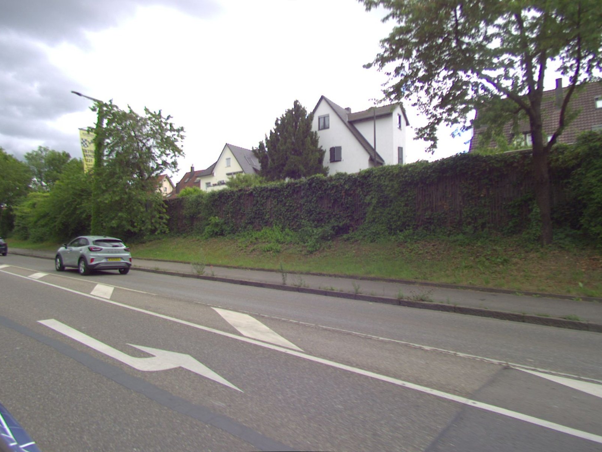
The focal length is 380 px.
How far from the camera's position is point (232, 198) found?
903 inches

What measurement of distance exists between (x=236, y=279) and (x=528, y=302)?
28.5ft

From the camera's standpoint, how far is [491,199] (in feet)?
45.4

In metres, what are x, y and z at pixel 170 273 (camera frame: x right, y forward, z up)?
(-5.40, 15.45, -1.91)

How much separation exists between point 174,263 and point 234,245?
3.34m

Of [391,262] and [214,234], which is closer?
[391,262]

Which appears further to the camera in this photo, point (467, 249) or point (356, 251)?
point (356, 251)

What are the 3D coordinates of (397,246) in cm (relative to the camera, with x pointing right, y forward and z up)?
(382, 1489, -80)

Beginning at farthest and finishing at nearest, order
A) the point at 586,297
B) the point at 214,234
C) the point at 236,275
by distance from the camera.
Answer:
the point at 214,234 → the point at 236,275 → the point at 586,297

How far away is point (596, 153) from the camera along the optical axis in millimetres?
10861

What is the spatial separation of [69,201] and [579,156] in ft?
108

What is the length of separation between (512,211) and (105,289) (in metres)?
13.4

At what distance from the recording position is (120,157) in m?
24.7

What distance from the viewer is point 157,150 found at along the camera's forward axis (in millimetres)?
24408

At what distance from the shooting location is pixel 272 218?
20932mm

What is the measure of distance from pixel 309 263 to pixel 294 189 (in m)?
5.21

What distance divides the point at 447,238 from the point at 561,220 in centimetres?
354

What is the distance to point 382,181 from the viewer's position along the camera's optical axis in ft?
53.8

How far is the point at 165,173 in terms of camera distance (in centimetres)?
2558

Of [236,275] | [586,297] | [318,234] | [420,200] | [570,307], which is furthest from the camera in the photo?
[318,234]

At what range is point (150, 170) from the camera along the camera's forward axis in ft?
82.4

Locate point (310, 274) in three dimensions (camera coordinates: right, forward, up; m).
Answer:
(0.34, 13.86, -1.74)
